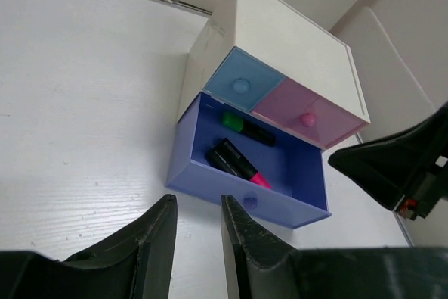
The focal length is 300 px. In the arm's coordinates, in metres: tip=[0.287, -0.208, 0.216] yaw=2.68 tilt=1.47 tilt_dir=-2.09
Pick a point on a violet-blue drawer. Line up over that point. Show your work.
Violet-blue drawer: pixel (294, 203)
Spot straight below the gripper: (105, 279)
Offset right in the image: about 0.214 m
Offset up in the image: about 0.105 m
Image right, in the arm's axes = (cos(yaw), sin(yaw)) = (cos(2.68), sin(2.68)) = (-0.895, 0.445)
Image up, in the arm's axes = (-sin(yaw), cos(yaw)) = (-0.445, -0.895)
Move = offset right * image right + offset up * image up = 0.214 * (-0.895, 0.445) + 0.105 * (-0.445, -0.895) = (-0.238, 0.001) m
New position = tip + move = (0.287, -0.208) + (-0.238, 0.001) = (0.049, -0.207) m
Length of the move = sqrt((-0.238)^2 + 0.001^2) = 0.238 m
Lined up to begin with (within 0.02 m)? 0.238 >= 0.02, so no
